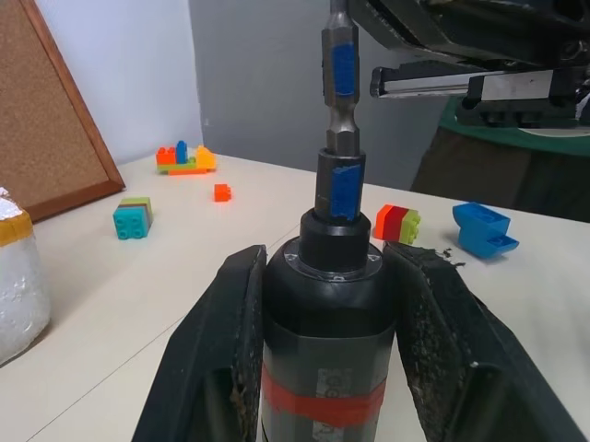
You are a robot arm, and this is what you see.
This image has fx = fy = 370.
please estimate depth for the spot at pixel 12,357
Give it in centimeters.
25.2 cm from the camera.
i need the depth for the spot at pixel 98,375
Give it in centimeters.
About 24.0 cm.
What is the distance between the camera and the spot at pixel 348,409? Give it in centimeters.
Looks like 8.8 cm.
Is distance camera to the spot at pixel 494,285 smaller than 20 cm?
No.
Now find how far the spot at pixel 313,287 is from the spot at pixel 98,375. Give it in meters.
Straight line: 0.228 m.
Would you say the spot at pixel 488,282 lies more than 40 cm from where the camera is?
No.
